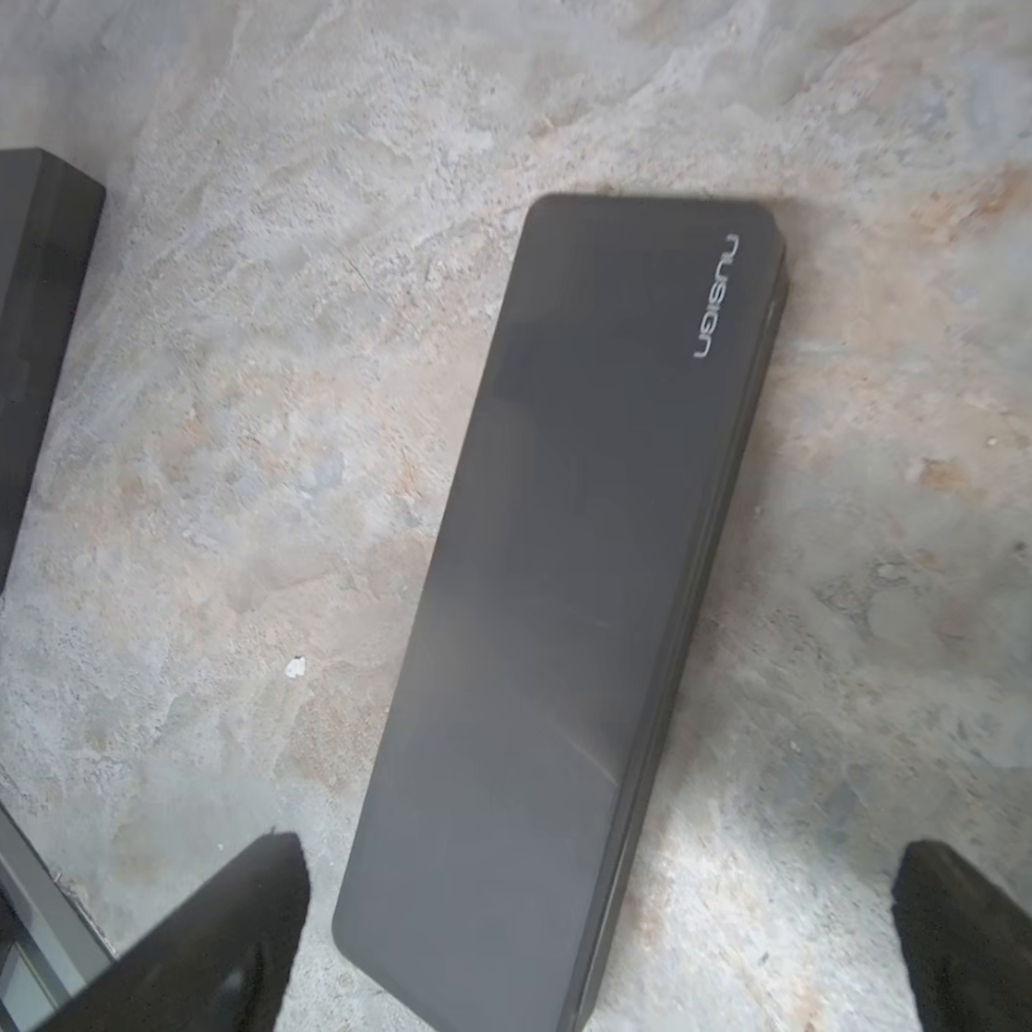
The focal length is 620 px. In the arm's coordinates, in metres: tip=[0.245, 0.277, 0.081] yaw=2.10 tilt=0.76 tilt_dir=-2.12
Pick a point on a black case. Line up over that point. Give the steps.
Black case: pixel (645, 287)
Spot straight below the gripper: (719, 767)
Error right in the image ≈ -0.010 m
Error up in the image ≈ 0.112 m
Image right, in the arm's axes = (cos(yaw), sin(yaw)) = (cos(2.10), sin(2.10)) = (-0.505, 0.863)
Image up, in the arm's axes = (-sin(yaw), cos(yaw)) = (-0.863, -0.505)
Move = error right × image right + error up × image up = -0.010 × (-0.505, 0.863) + 0.112 × (-0.863, -0.505) = (-0.092, -0.065) m
New position = tip + move = (0.245, 0.277) + (-0.092, -0.065) = (0.153, 0.212) m
Distance to move = √((-0.092)² + (-0.065)²) = 0.113 m
Lined up before moving (within 0.02 m)? 0.113 ≥ 0.02, so no
